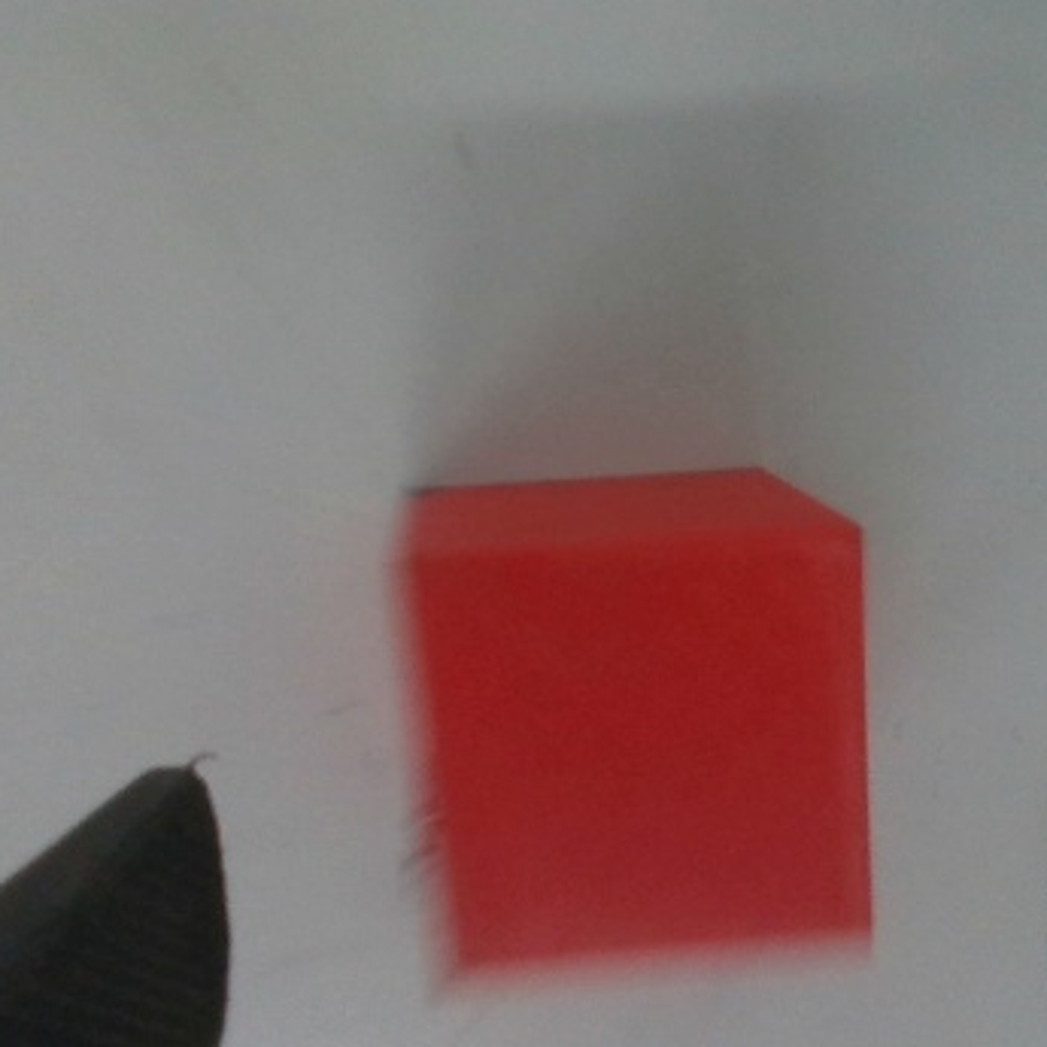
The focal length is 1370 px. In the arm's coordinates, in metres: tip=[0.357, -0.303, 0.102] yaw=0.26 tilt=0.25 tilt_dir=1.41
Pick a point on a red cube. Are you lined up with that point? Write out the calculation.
Red cube: pixel (638, 605)
Going straight down, the gripper lands at: (613, 710)
Offset right in the image ≈ 0.004 m
Offset up in the image ≈ 0.012 m
Image right, in the arm's axes = (cos(yaw), sin(yaw)) = (cos(0.26), sin(0.26)) = (0.966, 0.257)
Image up, in the arm's axes = (-sin(yaw), cos(yaw)) = (-0.257, 0.966)
Move = offset right * image right + offset up * image up = 0.004 * (0.966, 0.257) + 0.012 * (-0.257, 0.966) = (0.001, 0.013) m
New position = tip + move = (0.357, -0.303) + (0.001, 0.013) = (0.358, -0.290) m
Length of the move = sqrt(0.001^2 + 0.013^2) = 0.013 m
Lined up (within 0.02 m)? 0.013 < 0.02, so yes
